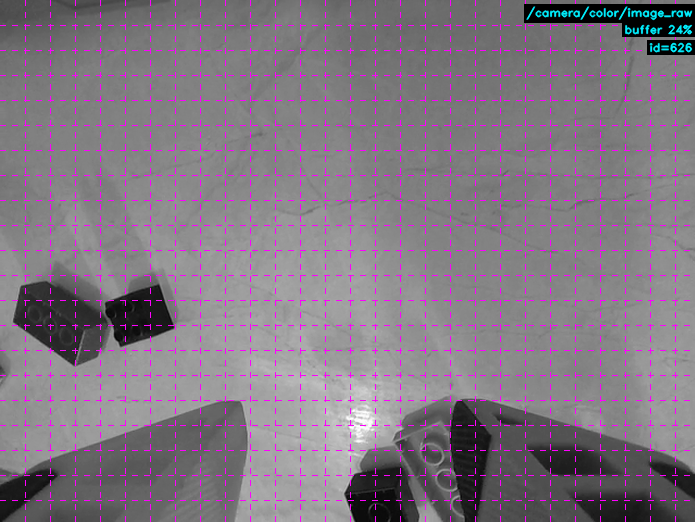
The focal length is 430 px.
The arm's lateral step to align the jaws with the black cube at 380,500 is 1.9 centimetres to the right.
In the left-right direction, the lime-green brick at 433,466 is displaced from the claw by 4.7 centimetres to the right.
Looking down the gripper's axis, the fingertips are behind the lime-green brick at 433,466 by 9.0 centimetres.
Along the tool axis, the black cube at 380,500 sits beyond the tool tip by 8.2 centimetres.
